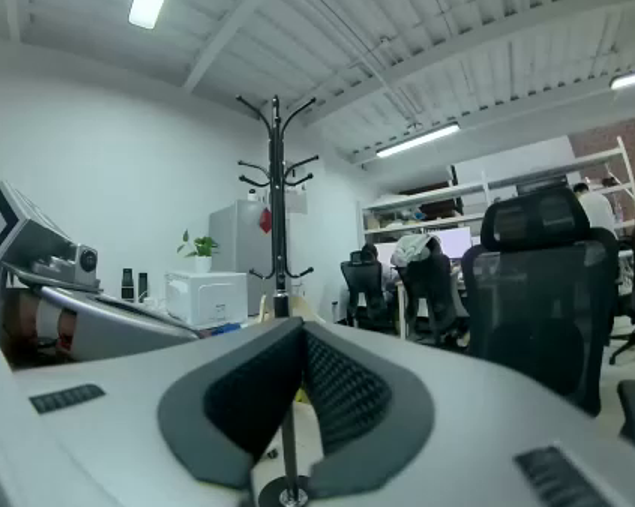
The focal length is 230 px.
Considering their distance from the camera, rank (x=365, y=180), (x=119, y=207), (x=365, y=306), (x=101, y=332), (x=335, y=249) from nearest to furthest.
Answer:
(x=101, y=332), (x=119, y=207), (x=365, y=306), (x=335, y=249), (x=365, y=180)

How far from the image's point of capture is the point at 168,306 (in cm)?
106.2

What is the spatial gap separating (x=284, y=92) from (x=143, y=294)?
2372 millimetres

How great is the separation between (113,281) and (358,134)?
343.6cm

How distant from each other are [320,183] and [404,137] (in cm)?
173.4

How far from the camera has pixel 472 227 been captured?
2.752 metres

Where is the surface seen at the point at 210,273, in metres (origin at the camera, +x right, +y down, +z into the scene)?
(-0.491, 0.105, 1.000)

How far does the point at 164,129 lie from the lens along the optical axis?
4.965ft

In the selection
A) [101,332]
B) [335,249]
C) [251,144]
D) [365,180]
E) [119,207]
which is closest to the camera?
[101,332]

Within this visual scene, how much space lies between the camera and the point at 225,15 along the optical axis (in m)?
1.022

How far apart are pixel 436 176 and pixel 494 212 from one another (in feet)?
12.499

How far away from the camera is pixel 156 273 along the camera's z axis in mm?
1536

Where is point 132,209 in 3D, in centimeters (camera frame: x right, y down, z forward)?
(-139.7, -28.6, 139.1)

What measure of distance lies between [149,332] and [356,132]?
3541mm

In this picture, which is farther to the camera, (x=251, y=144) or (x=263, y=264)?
(x=251, y=144)

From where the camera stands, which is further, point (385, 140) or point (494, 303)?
point (385, 140)

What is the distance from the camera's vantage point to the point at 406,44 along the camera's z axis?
1.442 meters

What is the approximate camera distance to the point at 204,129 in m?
1.797

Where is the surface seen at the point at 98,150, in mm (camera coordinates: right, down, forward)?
(-1645, -701, 1147)

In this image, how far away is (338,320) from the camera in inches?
120.90

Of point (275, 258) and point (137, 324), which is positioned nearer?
point (137, 324)

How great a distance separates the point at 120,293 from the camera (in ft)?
4.354

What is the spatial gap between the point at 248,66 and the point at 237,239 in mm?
1670
